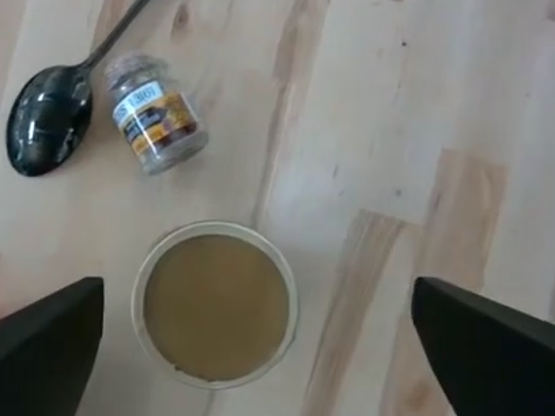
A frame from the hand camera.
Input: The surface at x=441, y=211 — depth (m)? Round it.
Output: 0.28m
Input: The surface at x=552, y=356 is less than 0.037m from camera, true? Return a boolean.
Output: false
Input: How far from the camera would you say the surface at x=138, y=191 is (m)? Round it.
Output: 0.25m
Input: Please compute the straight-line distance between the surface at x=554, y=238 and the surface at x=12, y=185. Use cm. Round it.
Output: 33cm
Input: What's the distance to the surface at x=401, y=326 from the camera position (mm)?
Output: 274mm
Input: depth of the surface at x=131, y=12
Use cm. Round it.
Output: 25cm
